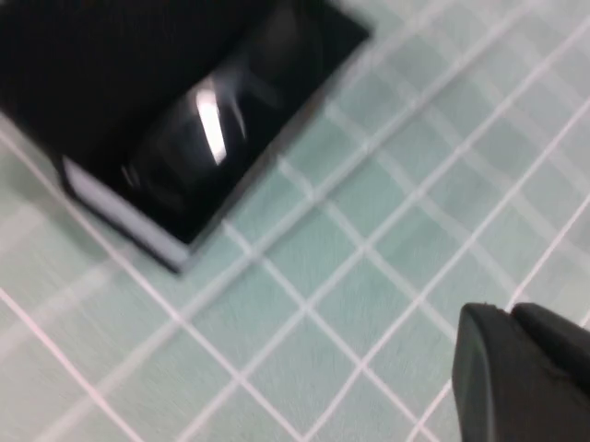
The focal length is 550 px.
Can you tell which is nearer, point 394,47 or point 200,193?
point 200,193

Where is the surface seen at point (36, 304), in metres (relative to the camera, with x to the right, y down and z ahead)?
(-0.111, 0.033, 0.244)

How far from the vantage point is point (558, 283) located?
309 mm

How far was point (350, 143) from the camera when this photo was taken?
308mm

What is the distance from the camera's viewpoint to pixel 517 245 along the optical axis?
0.312m

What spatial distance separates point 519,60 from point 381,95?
106 millimetres

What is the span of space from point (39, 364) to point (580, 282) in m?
0.279

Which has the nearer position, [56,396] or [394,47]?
[56,396]

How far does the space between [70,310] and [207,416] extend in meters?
0.076

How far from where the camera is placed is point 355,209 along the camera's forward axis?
0.294 m

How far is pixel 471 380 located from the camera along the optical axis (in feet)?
0.278

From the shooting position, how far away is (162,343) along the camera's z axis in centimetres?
25.0

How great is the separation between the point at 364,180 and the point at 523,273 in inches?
3.95

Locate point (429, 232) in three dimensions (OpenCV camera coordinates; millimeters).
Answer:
(74, 2, 300)

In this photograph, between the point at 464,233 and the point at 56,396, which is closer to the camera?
the point at 56,396

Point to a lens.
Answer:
(210, 124)

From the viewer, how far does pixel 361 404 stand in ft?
0.844

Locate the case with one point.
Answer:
[185, 121]

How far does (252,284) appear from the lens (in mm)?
268
